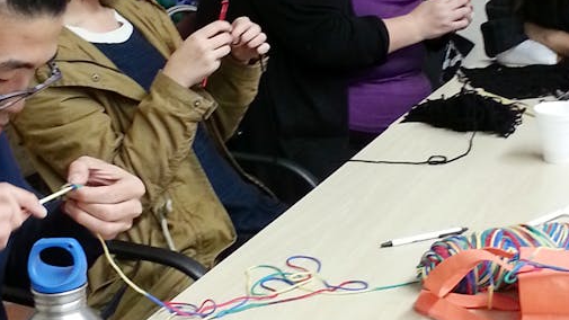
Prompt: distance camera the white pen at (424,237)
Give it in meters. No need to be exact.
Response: 1.8

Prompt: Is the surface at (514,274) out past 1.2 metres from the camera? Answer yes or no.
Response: Yes.

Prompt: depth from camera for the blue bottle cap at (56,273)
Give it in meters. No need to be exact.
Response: 1.3

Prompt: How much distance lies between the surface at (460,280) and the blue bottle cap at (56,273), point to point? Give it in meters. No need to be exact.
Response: 0.5

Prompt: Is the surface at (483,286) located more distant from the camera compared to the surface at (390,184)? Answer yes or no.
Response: No.

